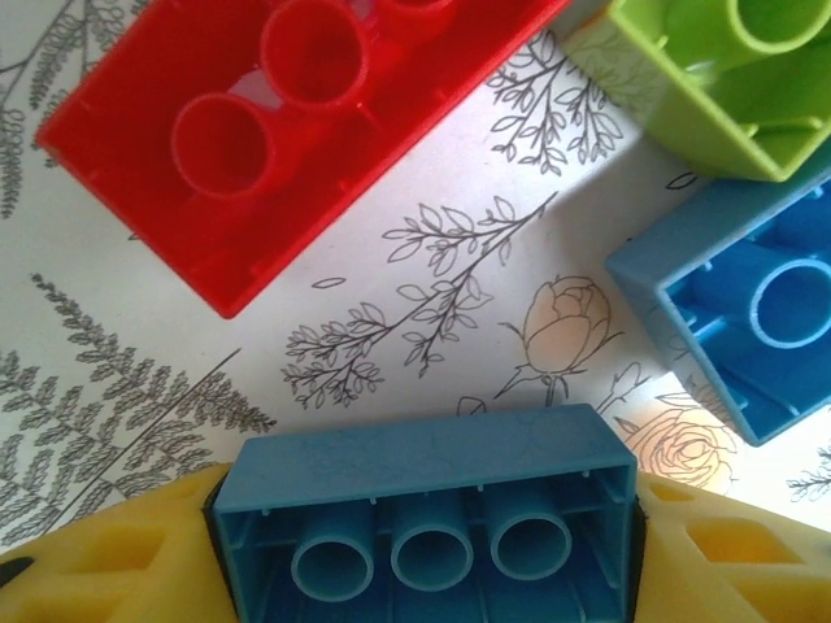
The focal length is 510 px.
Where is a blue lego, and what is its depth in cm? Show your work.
Location: (491, 518)
Edge pixels: (213, 513), (631, 513)
Size in pixels = 631 - 213 = 418 px
Actual size ≈ 6.3 cm
Depth = focal length · actual size / size in pixels = 510 · 6.3 / 418 = 7.7 cm
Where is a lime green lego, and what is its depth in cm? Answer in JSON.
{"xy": [725, 78], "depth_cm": 7.2}
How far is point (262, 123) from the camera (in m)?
0.062
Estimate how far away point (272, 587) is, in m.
0.085
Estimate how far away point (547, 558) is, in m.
0.081
